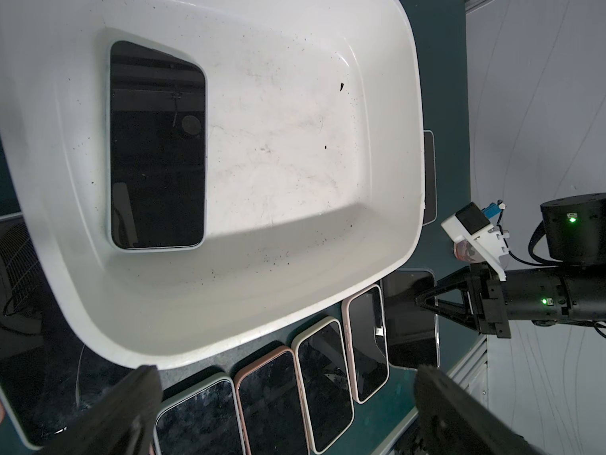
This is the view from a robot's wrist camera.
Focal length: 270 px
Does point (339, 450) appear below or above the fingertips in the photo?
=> below
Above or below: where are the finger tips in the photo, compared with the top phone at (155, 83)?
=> below
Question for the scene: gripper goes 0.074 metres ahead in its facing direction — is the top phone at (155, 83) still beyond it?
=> yep
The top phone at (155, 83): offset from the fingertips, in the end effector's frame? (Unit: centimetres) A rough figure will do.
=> 10 centimetres to the left; 9 centimetres up; 17 centimetres forward
